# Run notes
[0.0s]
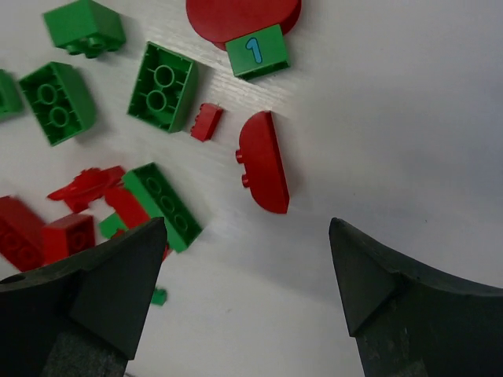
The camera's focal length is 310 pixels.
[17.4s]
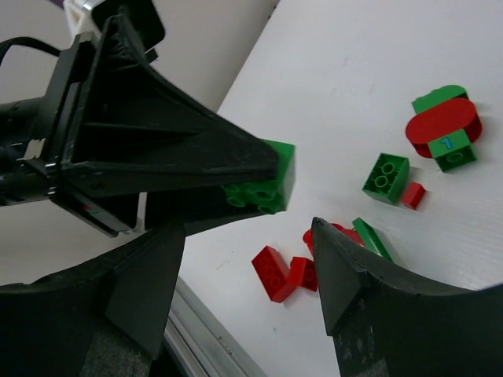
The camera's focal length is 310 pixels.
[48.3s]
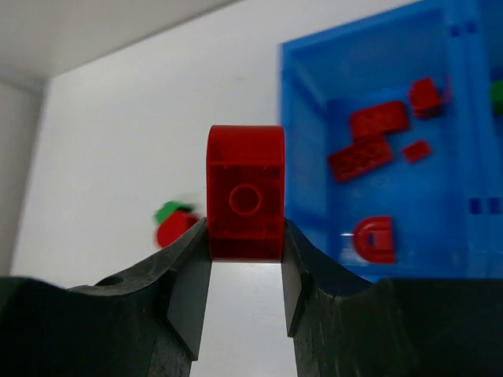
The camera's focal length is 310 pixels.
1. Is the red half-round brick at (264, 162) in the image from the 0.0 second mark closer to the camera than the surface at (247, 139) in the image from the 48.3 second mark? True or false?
False.
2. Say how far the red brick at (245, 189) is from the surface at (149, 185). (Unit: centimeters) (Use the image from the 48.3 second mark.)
42.3 cm.
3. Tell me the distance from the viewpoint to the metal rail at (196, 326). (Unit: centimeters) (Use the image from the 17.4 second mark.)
45.2 cm.
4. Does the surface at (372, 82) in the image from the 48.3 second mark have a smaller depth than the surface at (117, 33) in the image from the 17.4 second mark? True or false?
False.
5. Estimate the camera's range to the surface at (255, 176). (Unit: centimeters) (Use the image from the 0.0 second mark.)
18.5 cm.
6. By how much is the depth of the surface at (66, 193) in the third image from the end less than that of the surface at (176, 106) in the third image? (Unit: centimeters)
31.4 cm.
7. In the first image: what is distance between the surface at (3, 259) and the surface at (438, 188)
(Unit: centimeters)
35.5 cm.
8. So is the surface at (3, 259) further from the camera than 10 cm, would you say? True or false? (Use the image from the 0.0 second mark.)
True.
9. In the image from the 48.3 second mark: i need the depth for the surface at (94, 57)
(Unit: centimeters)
67.8 cm.
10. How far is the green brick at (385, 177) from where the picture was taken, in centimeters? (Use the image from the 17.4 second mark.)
32.3 cm.
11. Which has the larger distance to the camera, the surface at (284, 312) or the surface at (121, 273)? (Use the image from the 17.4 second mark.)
The surface at (284, 312).
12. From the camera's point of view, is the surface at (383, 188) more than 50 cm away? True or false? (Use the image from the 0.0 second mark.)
False.
